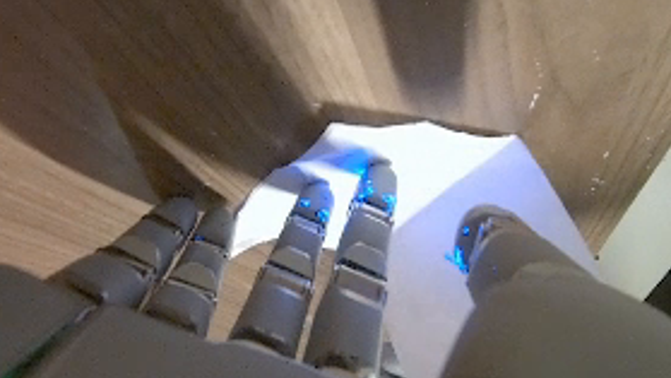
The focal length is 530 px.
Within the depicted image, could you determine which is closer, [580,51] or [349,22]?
[349,22]

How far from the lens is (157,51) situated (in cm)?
12.3

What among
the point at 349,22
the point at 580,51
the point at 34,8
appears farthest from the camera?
the point at 580,51

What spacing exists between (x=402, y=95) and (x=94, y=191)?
0.344ft

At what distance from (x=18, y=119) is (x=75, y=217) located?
6.2 cm

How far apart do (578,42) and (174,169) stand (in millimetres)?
125

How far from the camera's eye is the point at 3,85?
122 millimetres

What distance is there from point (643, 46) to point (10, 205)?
20.2 centimetres

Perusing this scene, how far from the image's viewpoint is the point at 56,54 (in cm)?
11.8

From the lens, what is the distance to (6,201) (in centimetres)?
17.0

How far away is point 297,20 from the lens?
0.123 metres

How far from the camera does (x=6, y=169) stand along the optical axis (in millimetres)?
154

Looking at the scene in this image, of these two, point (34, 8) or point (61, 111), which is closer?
point (34, 8)

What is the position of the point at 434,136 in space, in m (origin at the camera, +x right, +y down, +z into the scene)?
(0.031, -0.015, 0.177)

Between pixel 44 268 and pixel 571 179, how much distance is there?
23.6 centimetres

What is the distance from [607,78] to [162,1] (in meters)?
0.134

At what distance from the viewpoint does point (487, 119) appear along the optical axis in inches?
7.11

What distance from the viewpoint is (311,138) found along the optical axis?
0.171 metres

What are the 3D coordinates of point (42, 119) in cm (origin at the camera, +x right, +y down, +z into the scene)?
(-7.7, -1.7, 13.6)

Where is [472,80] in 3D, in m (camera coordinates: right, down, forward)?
(0.039, -0.028, 0.159)

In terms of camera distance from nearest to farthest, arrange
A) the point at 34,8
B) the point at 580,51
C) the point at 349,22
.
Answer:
the point at 34,8
the point at 349,22
the point at 580,51

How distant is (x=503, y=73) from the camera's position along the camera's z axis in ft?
0.519
